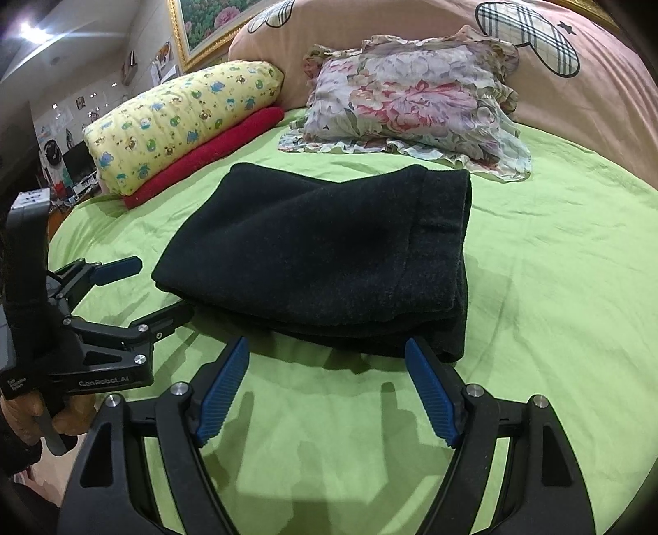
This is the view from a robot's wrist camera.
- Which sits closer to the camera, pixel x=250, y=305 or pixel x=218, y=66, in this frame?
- Out of pixel x=250, y=305 and pixel x=218, y=66, closest to the camera is pixel x=250, y=305.
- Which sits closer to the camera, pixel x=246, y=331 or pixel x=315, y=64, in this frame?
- Out of pixel x=246, y=331 and pixel x=315, y=64, closest to the camera is pixel x=246, y=331.
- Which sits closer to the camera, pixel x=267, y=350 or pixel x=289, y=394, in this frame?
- Out of pixel x=267, y=350 and pixel x=289, y=394, closest to the camera is pixel x=289, y=394.
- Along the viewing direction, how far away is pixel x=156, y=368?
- Pixel x=156, y=368 appears at a camera distance of 16.4 centimetres.
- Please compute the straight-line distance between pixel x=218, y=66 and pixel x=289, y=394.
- The segment joining pixel x=218, y=66 and pixel x=289, y=394 has a length of 72.8 centimetres.
